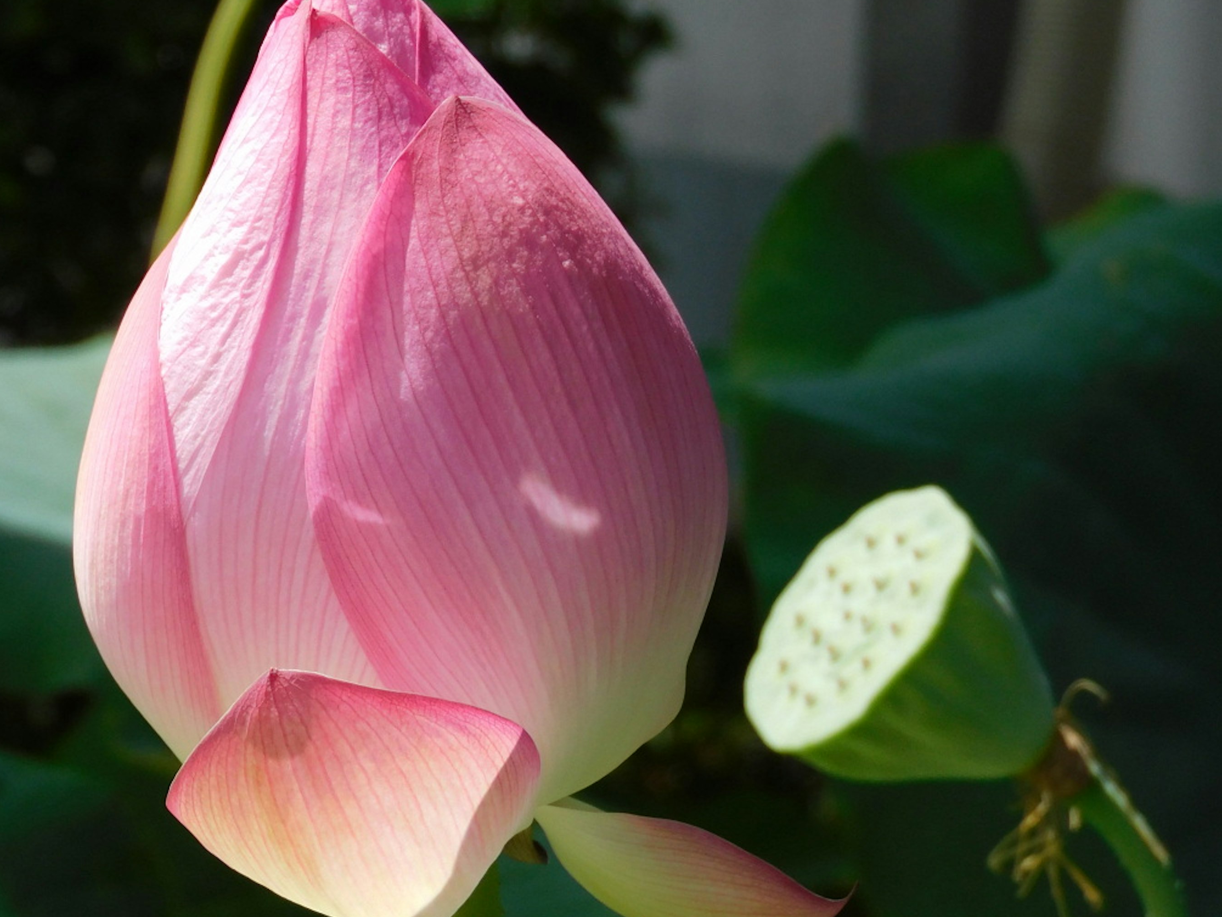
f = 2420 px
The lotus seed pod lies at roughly 41.6 centimeters from the camera.
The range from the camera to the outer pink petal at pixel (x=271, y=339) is 36.8 centimeters.
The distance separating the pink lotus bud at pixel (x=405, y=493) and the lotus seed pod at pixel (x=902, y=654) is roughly 10.8 centimeters.
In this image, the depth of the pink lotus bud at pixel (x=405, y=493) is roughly 35.7 centimeters.
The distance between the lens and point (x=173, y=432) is 37.2 centimeters.
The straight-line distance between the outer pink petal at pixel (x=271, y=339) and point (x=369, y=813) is 7.3 centimeters.
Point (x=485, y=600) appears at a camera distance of 35.8 centimeters.
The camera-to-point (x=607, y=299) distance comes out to 36.1 centimeters.
